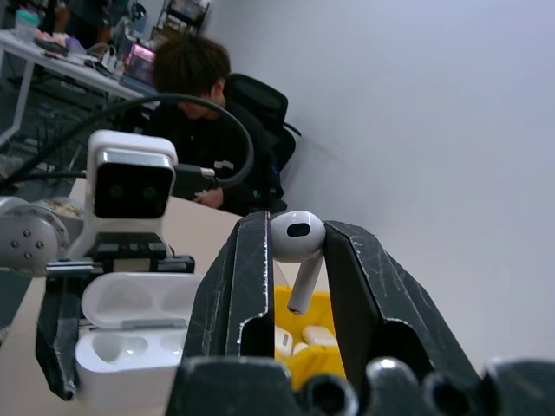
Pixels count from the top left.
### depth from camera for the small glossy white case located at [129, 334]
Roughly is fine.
12 centimetres or so.

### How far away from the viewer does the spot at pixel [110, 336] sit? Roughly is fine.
Roughly 12 centimetres.

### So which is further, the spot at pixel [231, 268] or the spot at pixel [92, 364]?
The spot at pixel [92, 364], I'd say.

